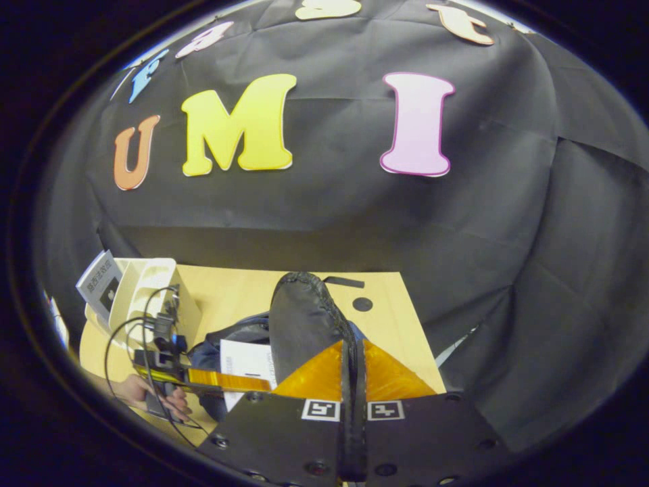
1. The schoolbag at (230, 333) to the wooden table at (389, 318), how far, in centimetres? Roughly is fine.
39
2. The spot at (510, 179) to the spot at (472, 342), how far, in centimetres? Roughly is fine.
78
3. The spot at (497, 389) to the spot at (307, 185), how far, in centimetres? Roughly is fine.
110
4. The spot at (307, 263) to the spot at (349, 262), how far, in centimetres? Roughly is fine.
13
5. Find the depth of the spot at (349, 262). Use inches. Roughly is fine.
27
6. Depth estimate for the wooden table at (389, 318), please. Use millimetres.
525
